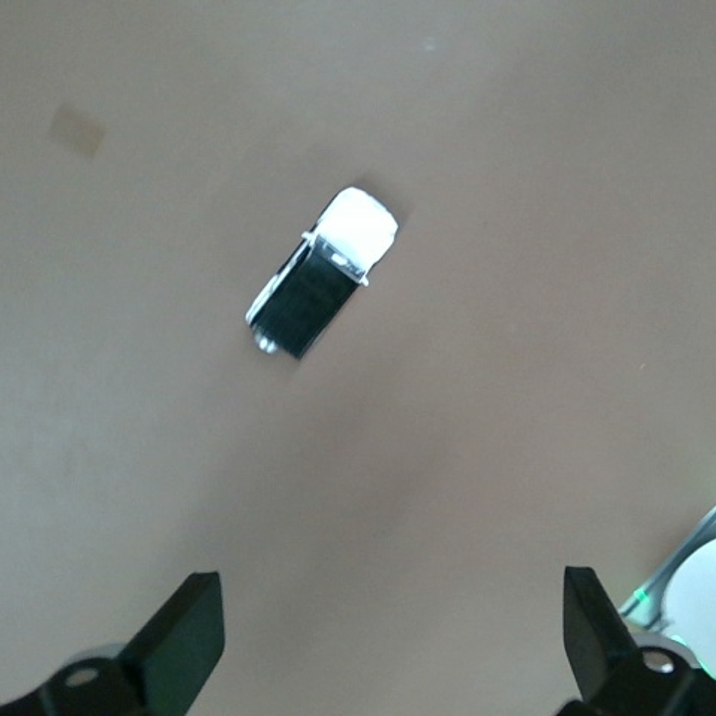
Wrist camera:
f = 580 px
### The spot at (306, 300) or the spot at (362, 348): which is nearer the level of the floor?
spot at (362, 348)

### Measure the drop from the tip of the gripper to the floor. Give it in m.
0.310

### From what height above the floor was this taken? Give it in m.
0.445

